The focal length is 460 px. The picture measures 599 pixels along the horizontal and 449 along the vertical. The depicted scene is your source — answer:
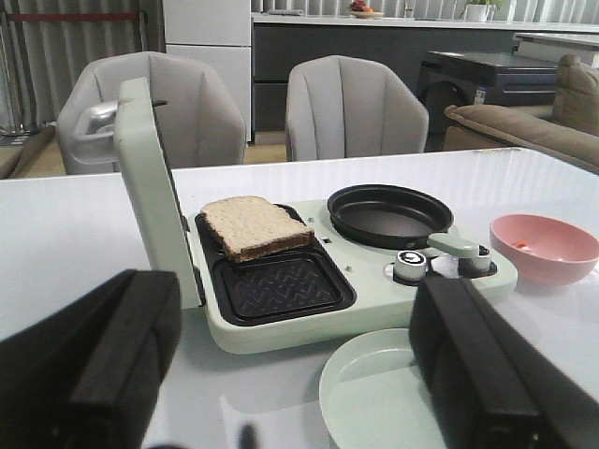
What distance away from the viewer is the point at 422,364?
10.4cm

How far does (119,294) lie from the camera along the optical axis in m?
0.096

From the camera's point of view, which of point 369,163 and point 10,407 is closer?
point 10,407

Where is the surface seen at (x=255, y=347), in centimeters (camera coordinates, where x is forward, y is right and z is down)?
(42.0, -4.1, 13.1)

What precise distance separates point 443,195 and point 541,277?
1.047ft

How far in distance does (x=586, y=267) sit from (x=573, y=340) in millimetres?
95

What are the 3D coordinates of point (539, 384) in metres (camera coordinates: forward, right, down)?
(0.073, 0.038, 0.029)

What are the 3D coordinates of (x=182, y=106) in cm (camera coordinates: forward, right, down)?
(131.0, -33.4, -27.8)

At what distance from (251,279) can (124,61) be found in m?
1.023

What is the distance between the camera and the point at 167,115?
1.317m

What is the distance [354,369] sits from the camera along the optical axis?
1.443 ft

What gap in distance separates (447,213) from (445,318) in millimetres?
549

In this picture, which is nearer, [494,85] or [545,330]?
[545,330]

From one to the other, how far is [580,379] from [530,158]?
2.480ft

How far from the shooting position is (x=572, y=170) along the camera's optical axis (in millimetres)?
1029

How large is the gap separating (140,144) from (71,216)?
474 mm

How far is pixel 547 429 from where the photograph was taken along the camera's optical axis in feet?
0.217

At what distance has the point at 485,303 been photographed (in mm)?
98

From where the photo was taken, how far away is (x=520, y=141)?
5.375ft

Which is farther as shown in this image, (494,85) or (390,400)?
(494,85)

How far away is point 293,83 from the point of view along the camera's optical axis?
4.510 ft

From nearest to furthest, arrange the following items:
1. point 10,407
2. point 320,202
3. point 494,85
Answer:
point 10,407 → point 320,202 → point 494,85

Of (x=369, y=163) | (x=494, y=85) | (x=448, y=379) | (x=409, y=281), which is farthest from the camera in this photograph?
(x=494, y=85)
